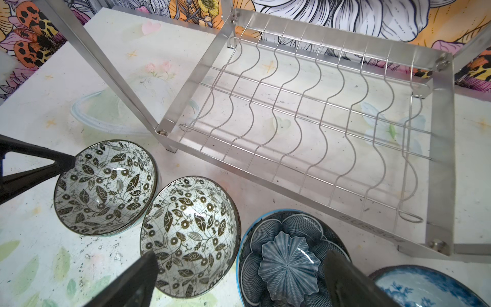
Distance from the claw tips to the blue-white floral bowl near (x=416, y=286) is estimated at 21.3 cm.
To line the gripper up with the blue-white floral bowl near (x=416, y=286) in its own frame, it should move 18.4 cm right and 9.8 cm down.
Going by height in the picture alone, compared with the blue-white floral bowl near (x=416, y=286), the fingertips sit higher.
